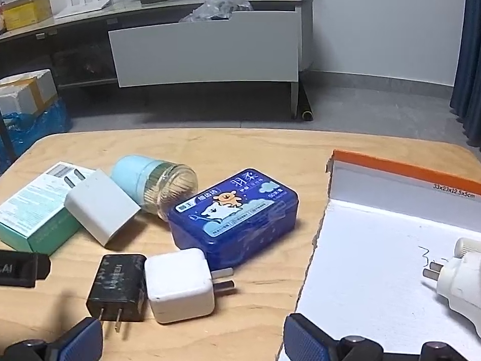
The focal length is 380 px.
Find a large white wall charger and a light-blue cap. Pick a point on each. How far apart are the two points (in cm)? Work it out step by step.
Large white wall charger: at (102, 208), depth ≈ 28.9 cm
Light-blue cap: at (127, 172), depth ≈ 31.0 cm
Difference across the image ≈ 3.5 cm
Depth difference = 31.0 − 28.9 = 2.1 cm
Straight-line distance = √(difference across the image² + depth difference²) = √(3.5² + 2.1²) = 4.1 cm
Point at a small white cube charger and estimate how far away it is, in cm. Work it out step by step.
Position in the image: (181, 292)
Edge pixels: (172, 252), (186, 320)
Size in pixels = √((186 − 172)² + (320 − 252)²) = 69 px
Physical size ≈ 4.4 cm
Depth = focal length × physical size / size in pixels = 380 × 4.4 / 69 = 24.2 cm
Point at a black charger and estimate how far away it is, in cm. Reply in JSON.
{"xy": [120, 287], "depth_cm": 23.8}
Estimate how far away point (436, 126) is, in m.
1.182
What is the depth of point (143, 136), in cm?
44.6
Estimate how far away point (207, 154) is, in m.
0.398
